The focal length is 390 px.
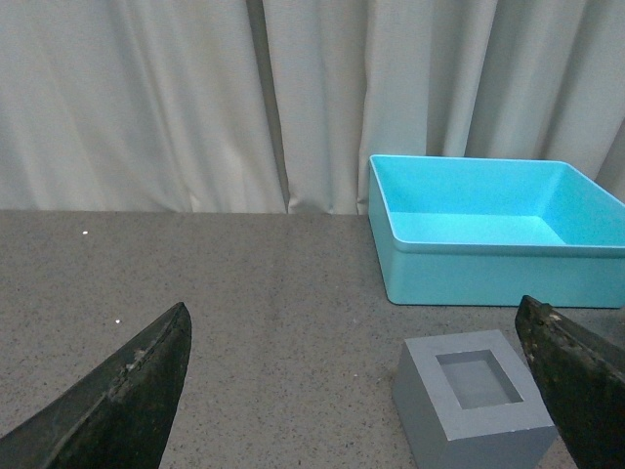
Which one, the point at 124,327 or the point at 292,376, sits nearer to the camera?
the point at 292,376

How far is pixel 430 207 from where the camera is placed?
65.9 centimetres

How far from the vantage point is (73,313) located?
45.7 centimetres

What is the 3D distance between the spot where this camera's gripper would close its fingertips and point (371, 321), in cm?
37.0

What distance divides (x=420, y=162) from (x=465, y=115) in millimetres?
93

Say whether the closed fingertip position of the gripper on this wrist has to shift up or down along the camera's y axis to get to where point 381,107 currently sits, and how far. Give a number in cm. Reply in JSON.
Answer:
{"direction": "up", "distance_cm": 20.8}

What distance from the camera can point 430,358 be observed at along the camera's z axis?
1.048ft

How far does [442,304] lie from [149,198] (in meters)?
0.477

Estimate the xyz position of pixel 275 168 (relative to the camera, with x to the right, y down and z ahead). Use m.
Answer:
(-0.057, -0.113, 0.613)

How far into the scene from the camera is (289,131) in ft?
1.828

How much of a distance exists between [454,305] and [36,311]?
504 millimetres

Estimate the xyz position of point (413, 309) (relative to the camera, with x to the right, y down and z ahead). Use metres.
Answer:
(0.125, 0.085, 0.480)

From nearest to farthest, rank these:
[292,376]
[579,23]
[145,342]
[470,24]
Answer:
1. [145,342]
2. [292,376]
3. [470,24]
4. [579,23]

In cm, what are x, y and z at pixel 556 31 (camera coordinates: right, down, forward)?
(33.6, -28.7, 53.1)

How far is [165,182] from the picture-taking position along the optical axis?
0.630 meters

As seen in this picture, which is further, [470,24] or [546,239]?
[546,239]

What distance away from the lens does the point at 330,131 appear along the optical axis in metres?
0.592

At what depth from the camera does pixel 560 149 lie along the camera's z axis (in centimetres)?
64.3

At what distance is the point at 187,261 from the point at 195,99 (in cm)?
23.2

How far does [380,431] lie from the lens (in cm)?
34.8

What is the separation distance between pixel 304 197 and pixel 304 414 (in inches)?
14.01

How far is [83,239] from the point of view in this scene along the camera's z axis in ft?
1.907

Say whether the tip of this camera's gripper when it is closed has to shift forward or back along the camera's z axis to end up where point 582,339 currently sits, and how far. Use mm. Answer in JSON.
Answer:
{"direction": "back", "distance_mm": 22}

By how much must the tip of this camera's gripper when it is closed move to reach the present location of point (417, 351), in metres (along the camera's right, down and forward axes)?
(0.078, 0.074, 0.222)

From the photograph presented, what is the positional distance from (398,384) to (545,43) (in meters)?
0.503

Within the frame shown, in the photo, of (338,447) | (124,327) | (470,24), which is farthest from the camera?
(470,24)
